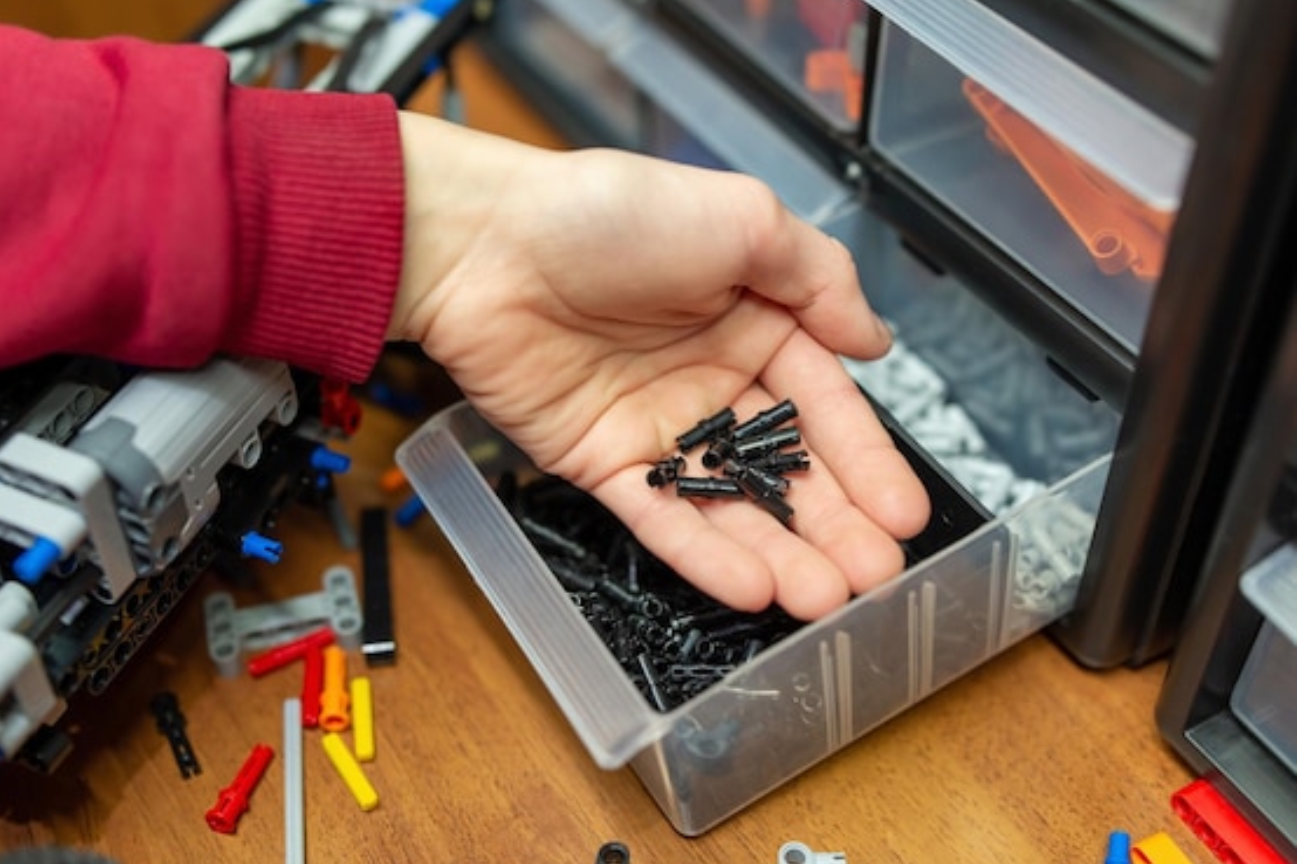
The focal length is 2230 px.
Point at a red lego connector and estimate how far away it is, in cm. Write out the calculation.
Location: (239, 792)
Edge pixels: (214, 830), (265, 745)
Size in the image = √((265 - 214)² + (830 - 745)²) = 99 px
Physical size ≈ 2.3 cm
Distance = focal length × physical size / size in the image = 2230 × 2.3 / 99 = 51.8 cm
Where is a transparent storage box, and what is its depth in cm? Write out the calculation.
Location: (813, 659)
Edge pixels: (532, 659), (1101, 490)
Size in the image = √((1101 - 532)² + (659 - 490)²) = 594 px
Physical size ≈ 13.3 cm
Distance = focal length × physical size / size in the image = 2230 × 13.3 / 594 = 49.9 cm
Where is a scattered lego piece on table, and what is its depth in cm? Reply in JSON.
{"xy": [293, 799], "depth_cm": 51.5}
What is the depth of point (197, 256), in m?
0.47
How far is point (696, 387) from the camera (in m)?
0.53
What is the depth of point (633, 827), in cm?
50.7
